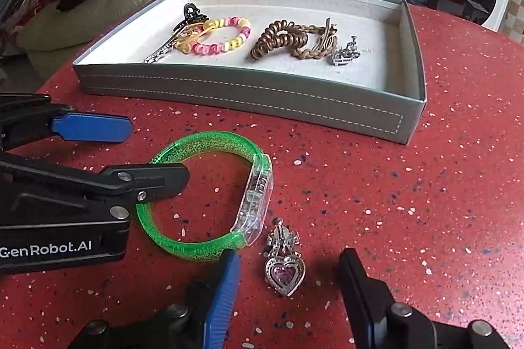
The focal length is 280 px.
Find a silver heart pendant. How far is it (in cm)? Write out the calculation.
Location: (283, 271)
Endpoints: (265, 275), (304, 275)
Size in pixels = 304 - 265 = 39 px
Actual size ≈ 1.7 cm
Depth = focal length · actual size / size in pixels = 280 · 1.7 / 39 = 12.2 cm
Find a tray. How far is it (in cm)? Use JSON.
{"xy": [375, 95], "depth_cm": 14.4}
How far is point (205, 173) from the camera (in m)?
0.157
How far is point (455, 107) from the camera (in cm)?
19.3
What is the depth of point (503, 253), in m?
0.125
